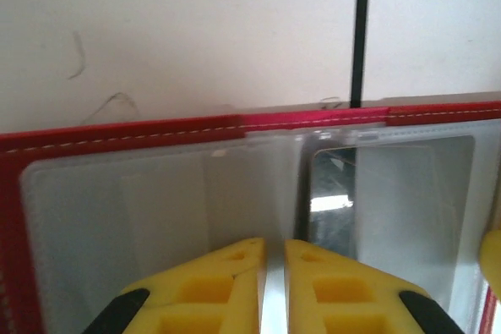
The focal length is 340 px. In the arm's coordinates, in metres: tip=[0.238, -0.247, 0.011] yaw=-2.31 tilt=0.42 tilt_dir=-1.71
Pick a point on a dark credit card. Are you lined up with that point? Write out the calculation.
Dark credit card: at (329, 199)
Spot straight below the gripper: (269, 247)
Gap right in the picture ≈ 0.019 m
Gap up in the picture ≈ 0.013 m
Picture right, in the arm's axes = (cos(yaw), sin(yaw)) = (cos(-2.31), sin(-2.31)) = (-0.674, -0.739)
Picture up, in the arm's axes = (-sin(yaw), cos(yaw)) = (0.739, -0.674)
Move = gap right × picture right + gap up × picture up = 0.019 × (-0.674, -0.739) + 0.013 × (0.739, -0.674) = (-0.003, -0.023) m
New position = tip + move = (0.238, -0.247) + (-0.003, -0.023) = (0.235, -0.270) m
Distance to move = √((-0.003)² + (-0.023)²) = 0.023 m
Lined up (within 0.02 m)? 0.023 ≥ 0.02, so no
